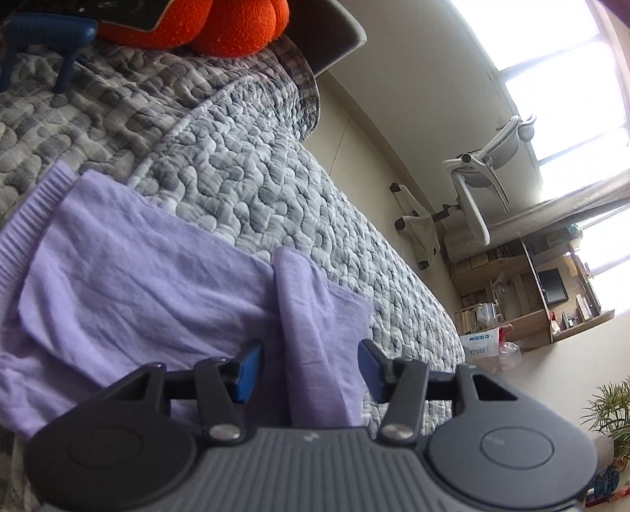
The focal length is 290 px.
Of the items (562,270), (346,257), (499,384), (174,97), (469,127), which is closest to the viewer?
(499,384)

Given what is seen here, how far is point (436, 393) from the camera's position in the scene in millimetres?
91

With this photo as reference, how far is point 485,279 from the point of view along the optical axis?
214.5 cm

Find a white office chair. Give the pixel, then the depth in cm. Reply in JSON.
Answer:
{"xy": [468, 193], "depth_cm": 146.5}

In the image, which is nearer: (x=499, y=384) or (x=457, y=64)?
(x=499, y=384)

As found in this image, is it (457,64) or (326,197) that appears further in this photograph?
(457,64)

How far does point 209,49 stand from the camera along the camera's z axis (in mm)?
220

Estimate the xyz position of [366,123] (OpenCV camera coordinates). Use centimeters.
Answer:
(38.9, -106.9, 182.0)

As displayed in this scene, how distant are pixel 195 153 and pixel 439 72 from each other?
78.17 inches

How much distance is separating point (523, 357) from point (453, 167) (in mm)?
1399

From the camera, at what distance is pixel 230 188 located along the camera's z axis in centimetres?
19.6

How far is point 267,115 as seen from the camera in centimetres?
30.9

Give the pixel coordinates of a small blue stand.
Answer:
(47,35)

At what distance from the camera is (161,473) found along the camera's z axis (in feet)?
0.14

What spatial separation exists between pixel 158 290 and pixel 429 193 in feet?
7.68

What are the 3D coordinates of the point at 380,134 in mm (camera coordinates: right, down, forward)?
(494, -1013, 1865)

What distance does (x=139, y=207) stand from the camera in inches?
5.20

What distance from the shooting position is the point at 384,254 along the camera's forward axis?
378 millimetres

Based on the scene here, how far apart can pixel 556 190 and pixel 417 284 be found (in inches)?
93.41
